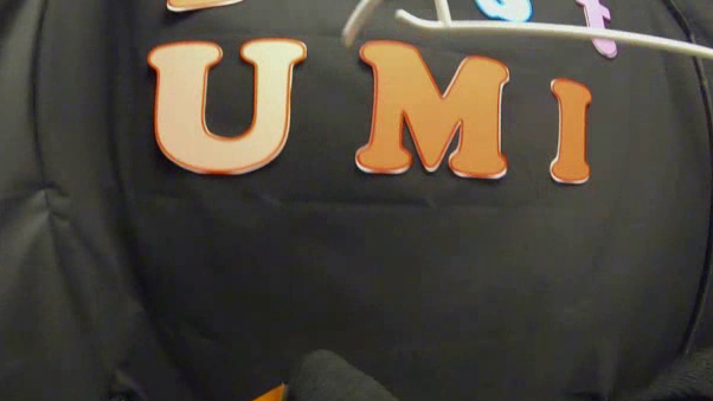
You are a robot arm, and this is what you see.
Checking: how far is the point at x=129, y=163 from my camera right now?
Maybe 27.7 in.
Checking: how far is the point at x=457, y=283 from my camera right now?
Maybe 32.9 in.
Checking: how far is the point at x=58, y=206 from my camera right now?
Maybe 24.7 in.
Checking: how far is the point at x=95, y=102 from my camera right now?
Maybe 26.4 in.
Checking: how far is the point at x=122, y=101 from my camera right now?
Maybe 27.0 in.
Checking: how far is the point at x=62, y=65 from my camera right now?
Maybe 24.1 in.
